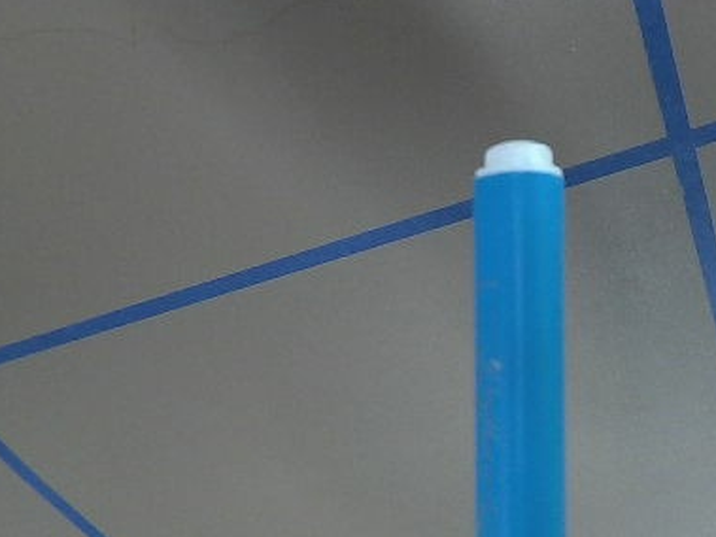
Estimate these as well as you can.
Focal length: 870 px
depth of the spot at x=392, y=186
38.7 centimeters
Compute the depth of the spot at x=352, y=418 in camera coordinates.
49.3 centimeters
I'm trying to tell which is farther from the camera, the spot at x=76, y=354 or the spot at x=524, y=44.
the spot at x=76, y=354
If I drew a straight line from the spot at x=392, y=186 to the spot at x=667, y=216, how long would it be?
12.8 centimeters
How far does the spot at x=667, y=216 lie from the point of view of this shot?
38.9 centimeters
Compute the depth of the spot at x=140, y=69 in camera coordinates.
35.7 centimeters
